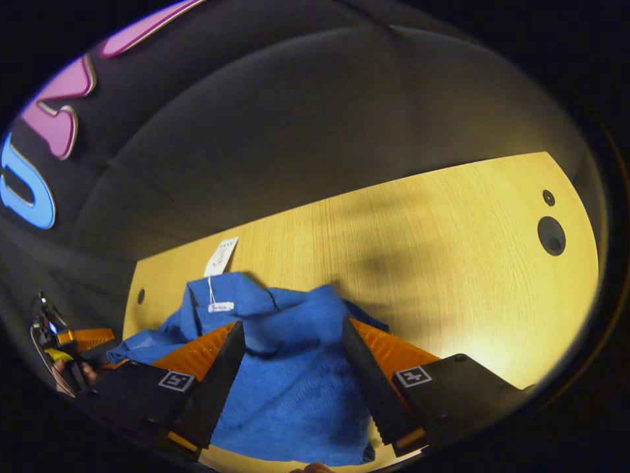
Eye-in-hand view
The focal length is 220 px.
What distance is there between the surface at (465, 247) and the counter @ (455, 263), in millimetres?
They're about 25 millimetres apart.
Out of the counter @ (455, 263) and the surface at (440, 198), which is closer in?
Looks like the counter @ (455, 263).
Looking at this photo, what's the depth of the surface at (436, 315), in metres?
Roughly 0.17 metres.
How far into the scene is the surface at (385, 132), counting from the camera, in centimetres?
About 21 centimetres.
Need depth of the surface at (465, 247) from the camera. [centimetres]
Somewhere near 19 centimetres.
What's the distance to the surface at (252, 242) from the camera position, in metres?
0.33 metres, roughly.
